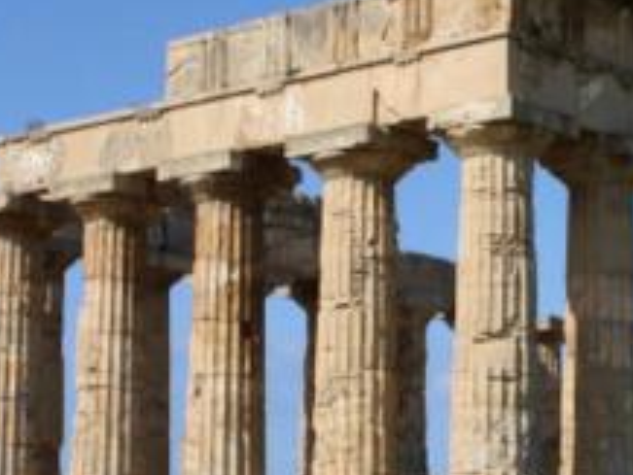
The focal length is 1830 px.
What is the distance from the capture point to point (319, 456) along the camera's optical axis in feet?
90.9

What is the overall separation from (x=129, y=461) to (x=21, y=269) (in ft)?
15.8

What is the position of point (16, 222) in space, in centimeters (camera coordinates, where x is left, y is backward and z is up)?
(545, -3439, 25)

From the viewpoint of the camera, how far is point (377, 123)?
27.5 m

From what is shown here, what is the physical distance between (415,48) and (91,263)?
319 inches

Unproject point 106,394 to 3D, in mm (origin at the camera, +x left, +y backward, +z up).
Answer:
(3550, -31702, -2685)

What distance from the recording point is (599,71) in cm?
2734

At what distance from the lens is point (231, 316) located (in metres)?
30.4

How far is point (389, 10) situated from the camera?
27.7 m

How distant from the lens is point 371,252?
91.1 feet

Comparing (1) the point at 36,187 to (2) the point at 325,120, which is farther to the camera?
(1) the point at 36,187

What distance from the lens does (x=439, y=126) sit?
26392 millimetres

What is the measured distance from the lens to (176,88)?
3118cm

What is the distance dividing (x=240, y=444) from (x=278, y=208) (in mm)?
11011

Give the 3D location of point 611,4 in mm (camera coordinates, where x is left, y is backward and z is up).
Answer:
(-4497, -27922, 3581)

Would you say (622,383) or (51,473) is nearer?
(622,383)

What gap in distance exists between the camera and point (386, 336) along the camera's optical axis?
27660mm

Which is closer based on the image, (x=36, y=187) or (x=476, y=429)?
(x=476, y=429)

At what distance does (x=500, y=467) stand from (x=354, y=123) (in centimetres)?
579

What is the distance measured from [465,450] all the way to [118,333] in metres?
8.52

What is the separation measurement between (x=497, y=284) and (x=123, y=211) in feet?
28.7
